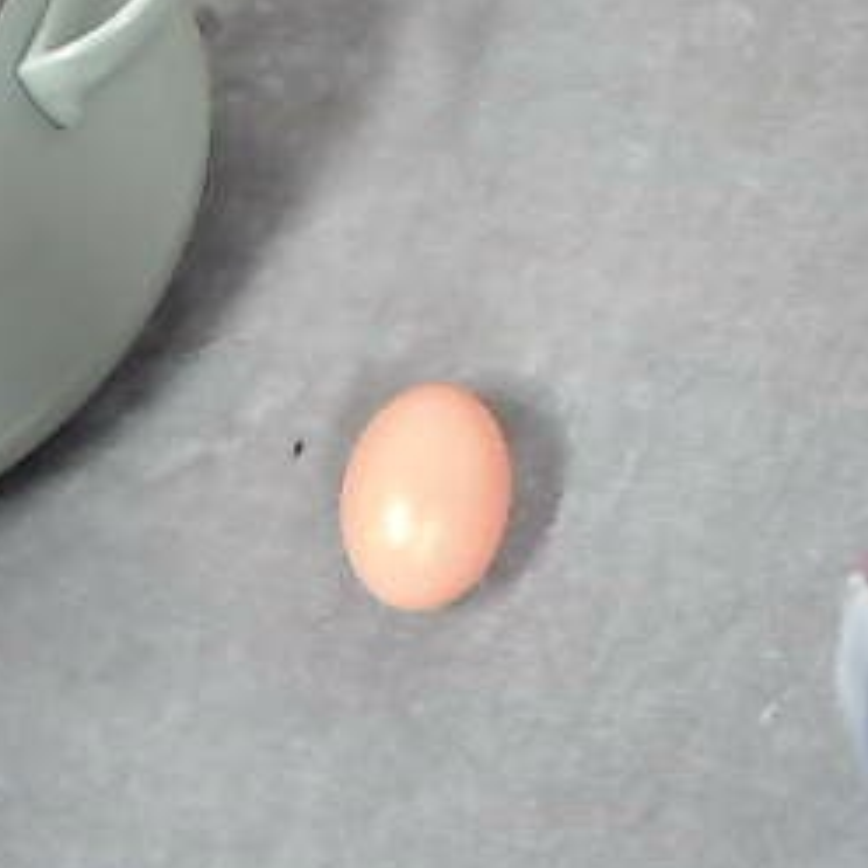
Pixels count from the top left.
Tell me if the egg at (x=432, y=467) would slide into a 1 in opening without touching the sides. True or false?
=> False
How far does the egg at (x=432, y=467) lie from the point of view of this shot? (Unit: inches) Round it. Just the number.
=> 15
